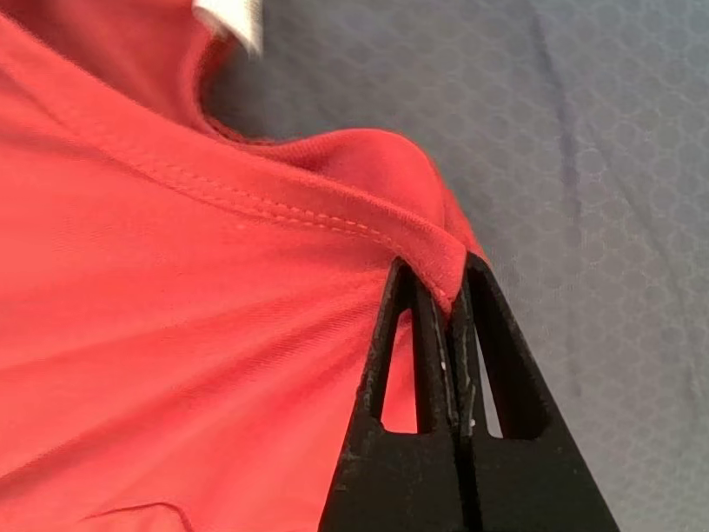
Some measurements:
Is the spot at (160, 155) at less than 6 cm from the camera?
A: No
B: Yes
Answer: A
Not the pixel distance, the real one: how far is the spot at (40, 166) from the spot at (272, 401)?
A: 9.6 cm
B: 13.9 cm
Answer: A
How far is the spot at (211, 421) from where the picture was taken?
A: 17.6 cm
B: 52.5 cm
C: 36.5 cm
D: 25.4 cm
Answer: A
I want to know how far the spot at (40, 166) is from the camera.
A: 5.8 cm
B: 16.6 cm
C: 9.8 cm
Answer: B
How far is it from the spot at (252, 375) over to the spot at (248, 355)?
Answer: 0.7 cm
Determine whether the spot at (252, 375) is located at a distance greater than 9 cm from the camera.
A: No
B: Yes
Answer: B
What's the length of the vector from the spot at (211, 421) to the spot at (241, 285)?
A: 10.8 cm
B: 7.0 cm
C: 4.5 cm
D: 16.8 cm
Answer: C
